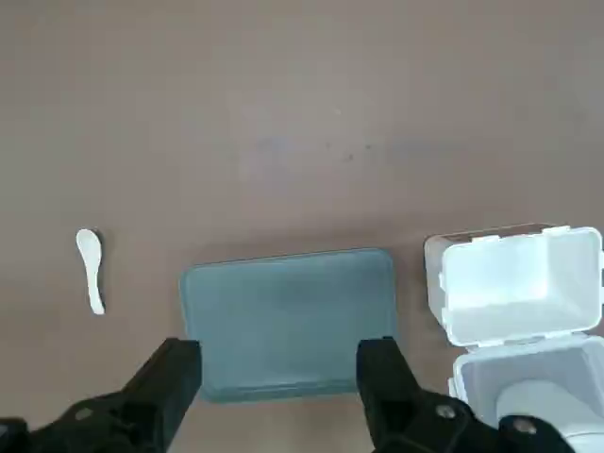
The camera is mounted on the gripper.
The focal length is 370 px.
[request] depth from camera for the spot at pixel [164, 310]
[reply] 61.8cm.
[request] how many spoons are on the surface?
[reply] There is one spoon.
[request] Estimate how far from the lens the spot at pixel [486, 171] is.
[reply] That's 57.9cm.
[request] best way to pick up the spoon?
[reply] Pinch it across the handle.
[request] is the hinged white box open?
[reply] Yes, it's open.
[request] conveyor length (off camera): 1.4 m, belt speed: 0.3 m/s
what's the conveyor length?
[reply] 1.4 m
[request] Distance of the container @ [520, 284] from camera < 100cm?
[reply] yes
